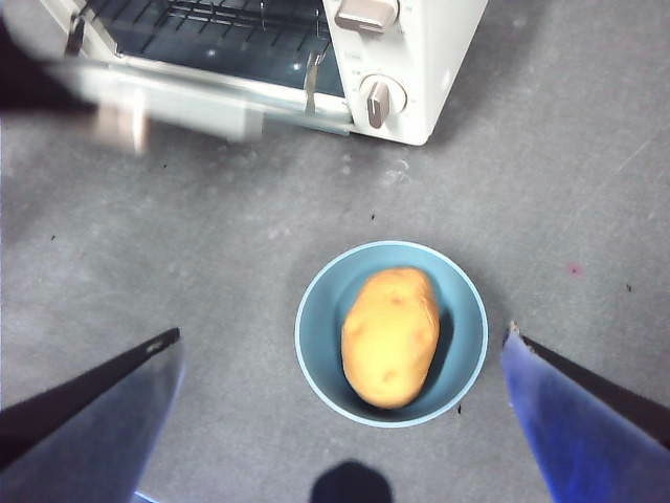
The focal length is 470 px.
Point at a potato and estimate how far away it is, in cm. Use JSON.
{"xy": [392, 336], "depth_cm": 29.0}
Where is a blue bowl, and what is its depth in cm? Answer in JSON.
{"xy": [318, 347], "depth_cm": 32.0}
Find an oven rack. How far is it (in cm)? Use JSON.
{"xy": [241, 20], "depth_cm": 49.0}
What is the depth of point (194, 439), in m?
0.341
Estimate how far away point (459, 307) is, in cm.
32.0
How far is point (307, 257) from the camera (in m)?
0.393
